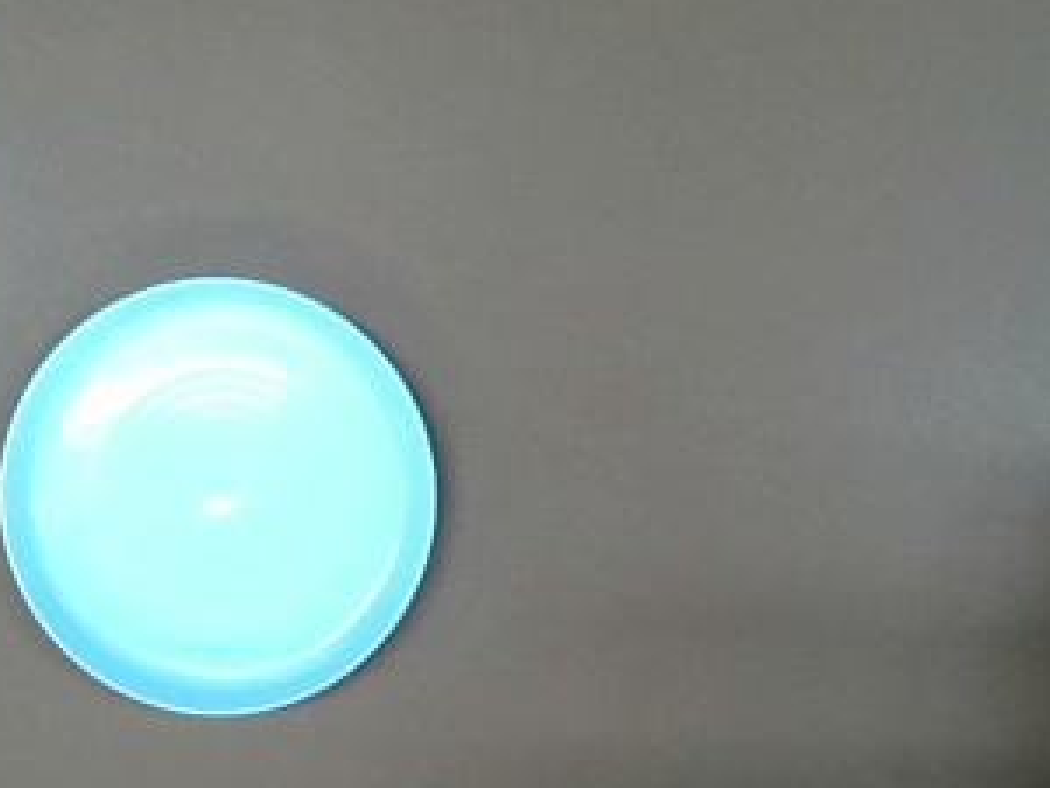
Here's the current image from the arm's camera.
Judging by the image, how wide do you think the blue plate is? (in inches) Just the number. 7.3
How far back from the lens is the blue plate? (in inches) Just the number. 23.0
